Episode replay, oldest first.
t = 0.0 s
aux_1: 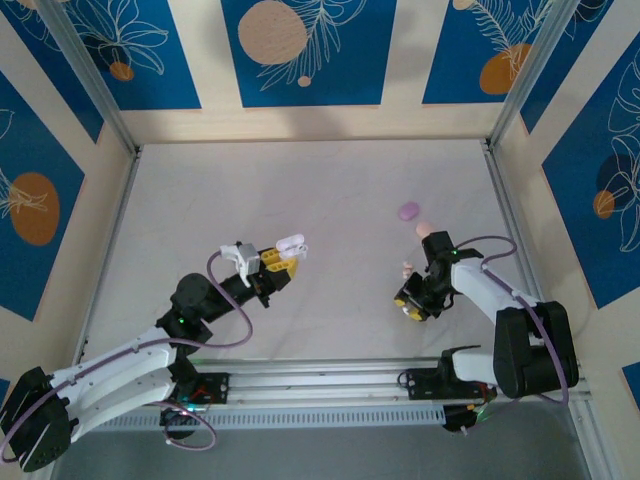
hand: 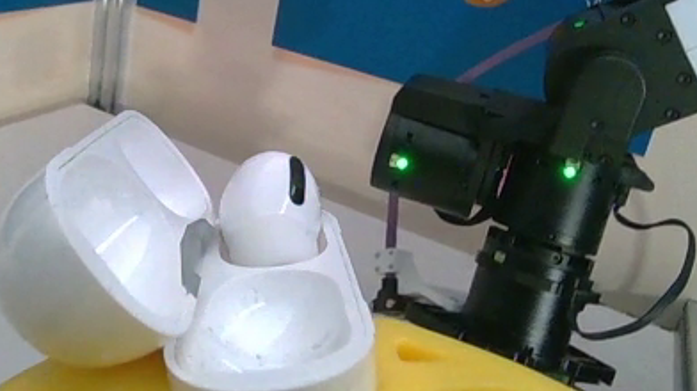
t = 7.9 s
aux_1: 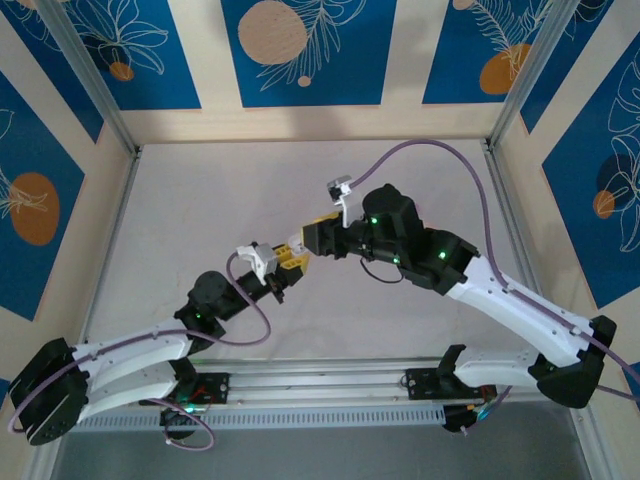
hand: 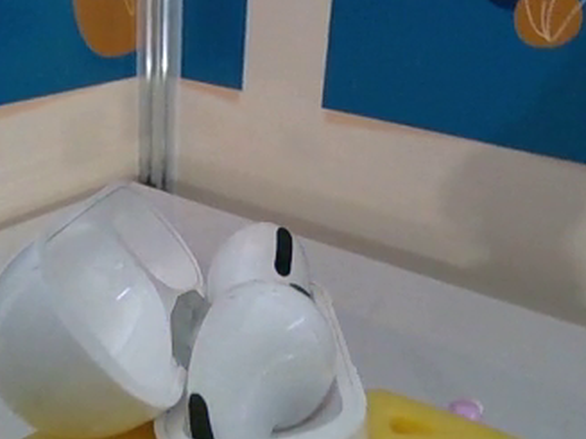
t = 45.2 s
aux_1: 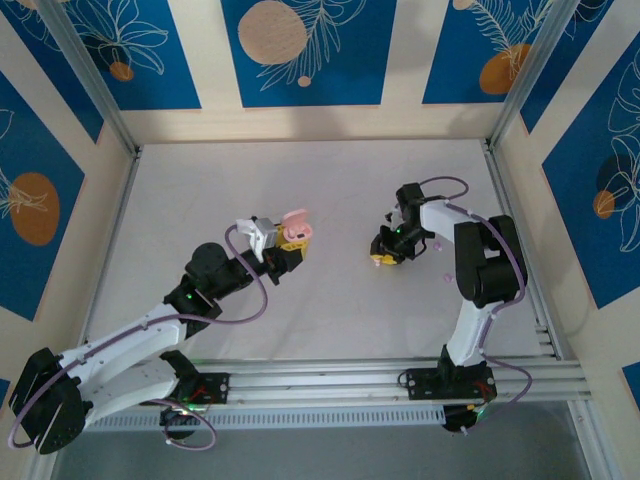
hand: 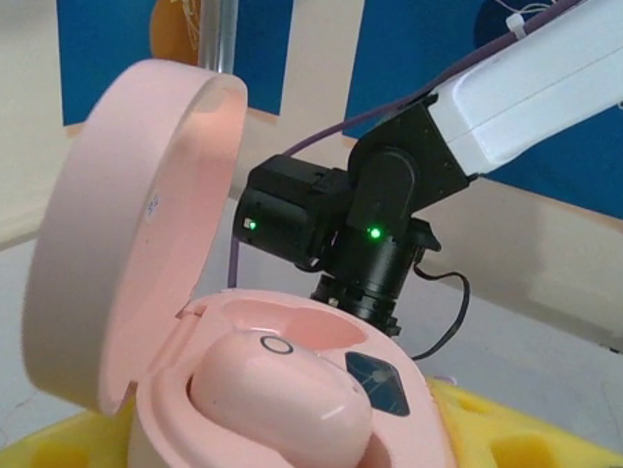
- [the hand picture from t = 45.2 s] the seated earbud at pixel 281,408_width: 1.4 centimeters
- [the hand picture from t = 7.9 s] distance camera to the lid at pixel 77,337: 6.1 centimeters
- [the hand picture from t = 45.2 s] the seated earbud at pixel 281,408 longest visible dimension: 2.4 centimeters
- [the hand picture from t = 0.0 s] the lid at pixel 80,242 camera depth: 6.4 centimeters
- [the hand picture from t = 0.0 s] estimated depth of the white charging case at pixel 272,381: 5.9 centimeters
